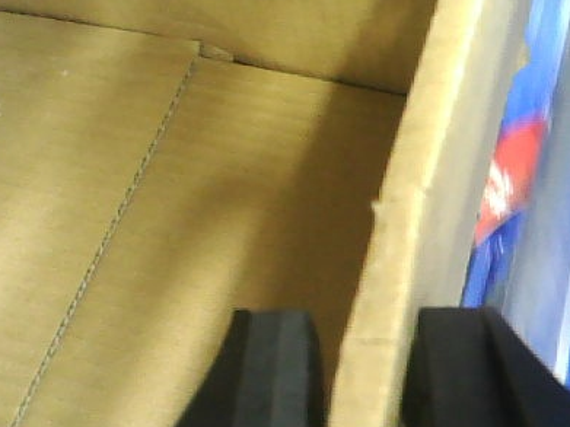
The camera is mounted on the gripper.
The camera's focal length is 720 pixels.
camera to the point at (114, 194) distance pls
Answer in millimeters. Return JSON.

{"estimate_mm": 328}

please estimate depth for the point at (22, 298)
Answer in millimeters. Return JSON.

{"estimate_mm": 313}

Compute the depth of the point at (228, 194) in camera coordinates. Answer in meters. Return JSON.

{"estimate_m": 0.319}

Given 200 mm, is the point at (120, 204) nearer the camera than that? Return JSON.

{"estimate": false}

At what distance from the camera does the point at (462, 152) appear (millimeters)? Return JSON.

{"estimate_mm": 134}

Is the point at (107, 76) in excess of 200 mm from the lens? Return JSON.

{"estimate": true}

